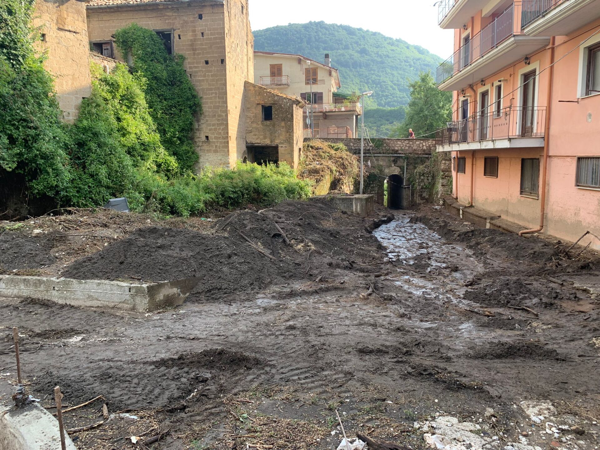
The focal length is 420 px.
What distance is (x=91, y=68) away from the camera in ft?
54.7

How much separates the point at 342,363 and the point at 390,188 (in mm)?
29885

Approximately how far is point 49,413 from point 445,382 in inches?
162

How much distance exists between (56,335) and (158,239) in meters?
3.70

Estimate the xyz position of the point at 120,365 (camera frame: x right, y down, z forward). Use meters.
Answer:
(-2.23, 1.74, 5.27)

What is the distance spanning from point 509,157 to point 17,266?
52.3 feet

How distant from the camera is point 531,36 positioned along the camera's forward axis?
12.3 m

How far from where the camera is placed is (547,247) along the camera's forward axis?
11.4 m

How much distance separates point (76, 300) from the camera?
25.8 ft

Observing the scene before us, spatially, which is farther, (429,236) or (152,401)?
(429,236)

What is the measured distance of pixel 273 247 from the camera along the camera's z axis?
11.8m

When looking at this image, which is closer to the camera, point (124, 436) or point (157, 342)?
point (124, 436)

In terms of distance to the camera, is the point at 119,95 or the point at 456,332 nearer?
the point at 456,332

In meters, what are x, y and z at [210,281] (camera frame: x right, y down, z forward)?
(-1.92, 1.21, 9.09)

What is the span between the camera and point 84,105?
15539mm

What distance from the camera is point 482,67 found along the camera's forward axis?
16562mm

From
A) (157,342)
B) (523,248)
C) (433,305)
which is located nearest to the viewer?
(157,342)

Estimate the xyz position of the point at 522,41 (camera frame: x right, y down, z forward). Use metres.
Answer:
(6.67, -5.48, 12.70)

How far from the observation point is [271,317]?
7664mm

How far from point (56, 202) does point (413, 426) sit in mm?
13533

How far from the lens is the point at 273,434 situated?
394 centimetres

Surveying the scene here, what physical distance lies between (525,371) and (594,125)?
8.08 meters

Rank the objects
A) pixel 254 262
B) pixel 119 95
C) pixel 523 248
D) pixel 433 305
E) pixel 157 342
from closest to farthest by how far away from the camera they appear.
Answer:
pixel 157 342 < pixel 433 305 < pixel 254 262 < pixel 523 248 < pixel 119 95
